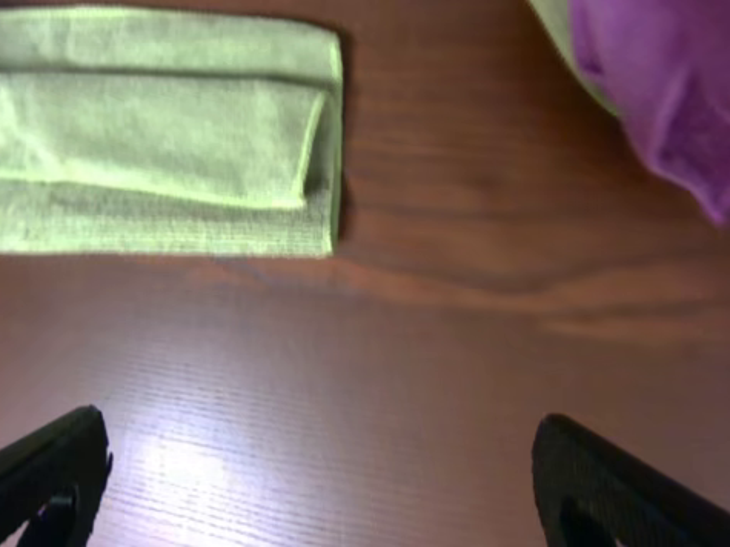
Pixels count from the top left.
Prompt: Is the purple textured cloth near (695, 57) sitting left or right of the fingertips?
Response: Right

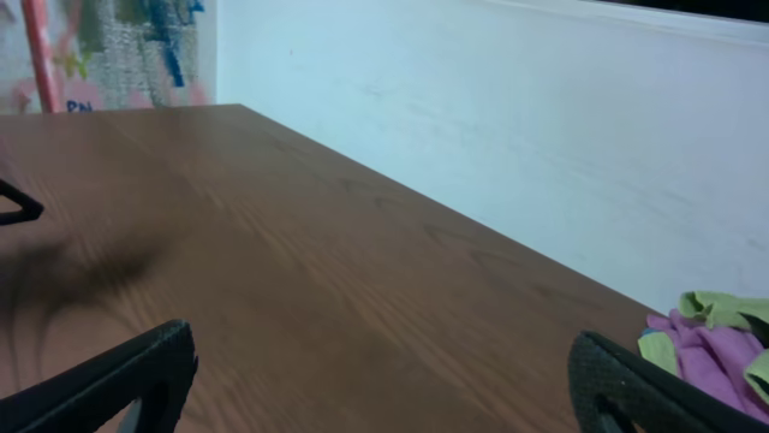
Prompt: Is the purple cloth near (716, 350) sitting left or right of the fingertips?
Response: Right

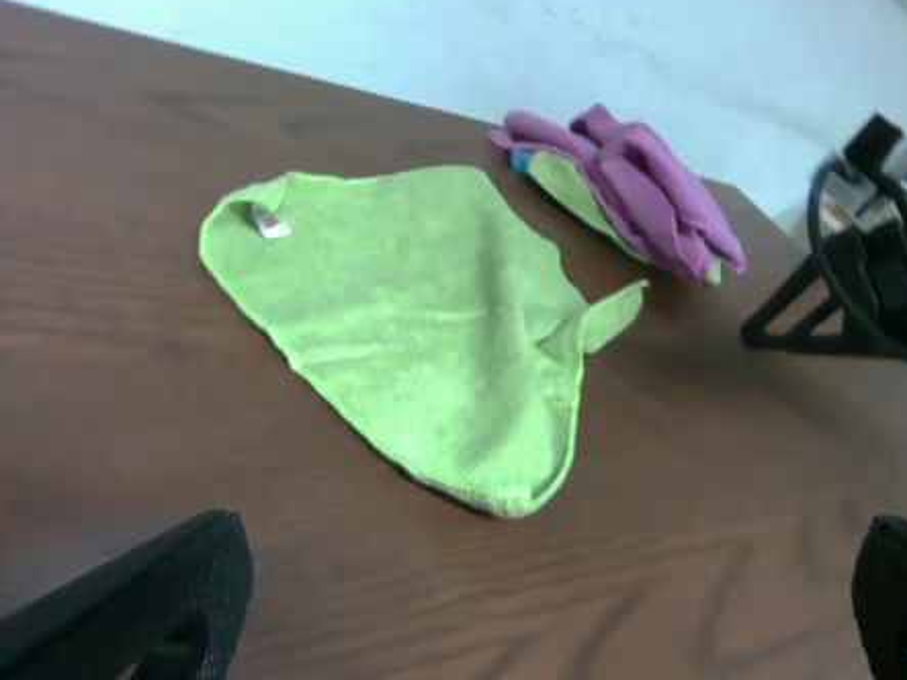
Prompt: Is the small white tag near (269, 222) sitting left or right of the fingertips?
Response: Left

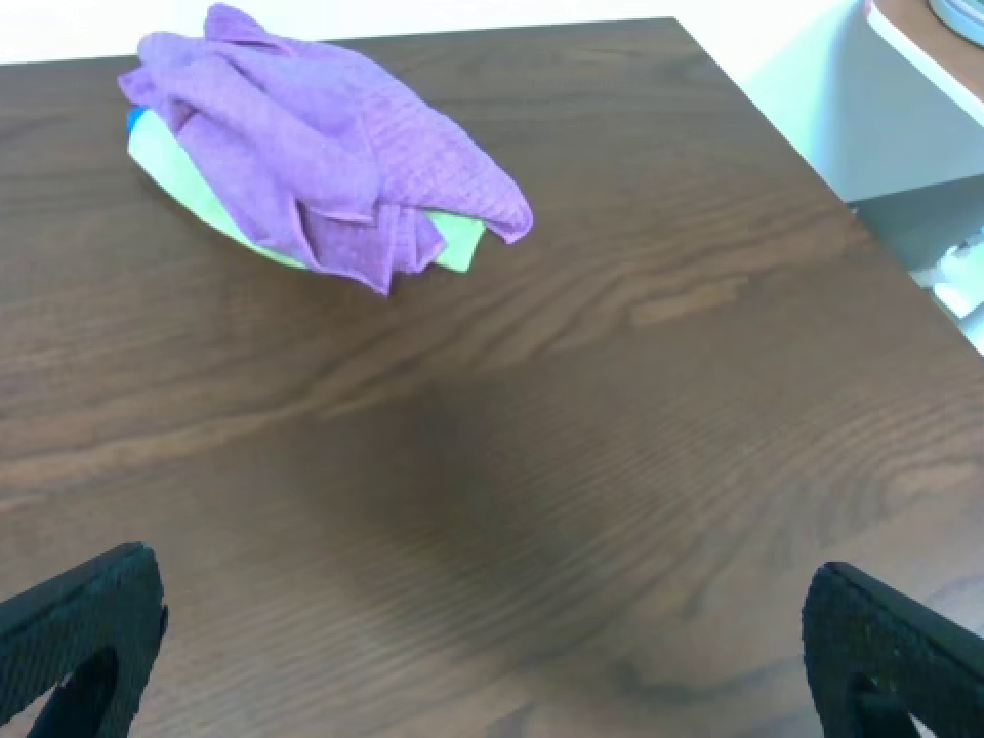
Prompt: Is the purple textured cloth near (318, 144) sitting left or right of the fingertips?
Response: Left

